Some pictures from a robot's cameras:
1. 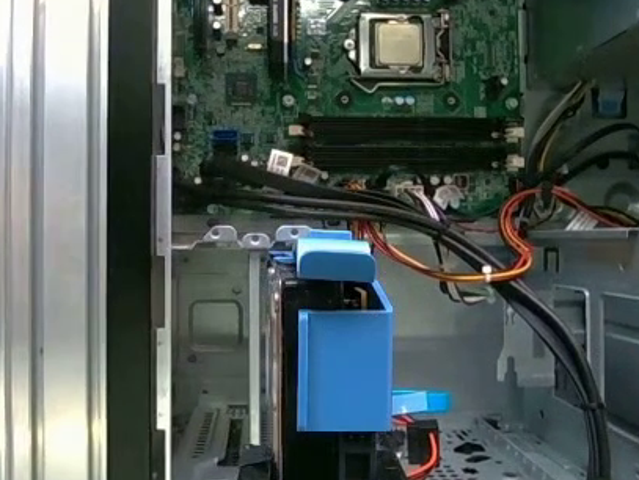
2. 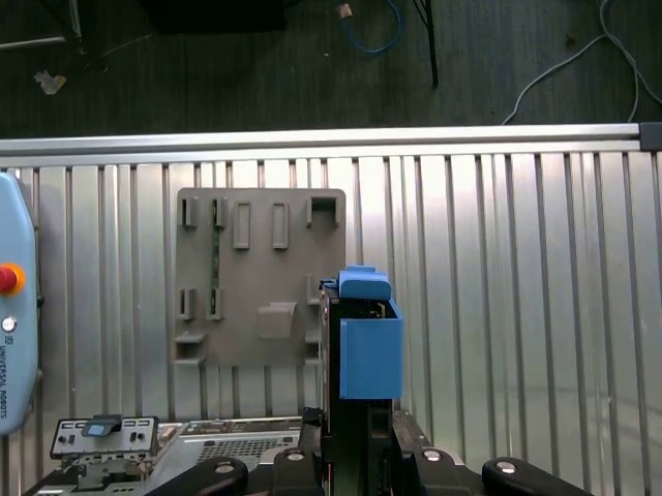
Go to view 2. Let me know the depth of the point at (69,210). About 502 mm from the camera.
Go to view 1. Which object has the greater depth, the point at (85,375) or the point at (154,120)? The point at (85,375).
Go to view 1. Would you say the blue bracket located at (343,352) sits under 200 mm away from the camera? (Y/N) Y
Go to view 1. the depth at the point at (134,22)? 262 mm from the camera.
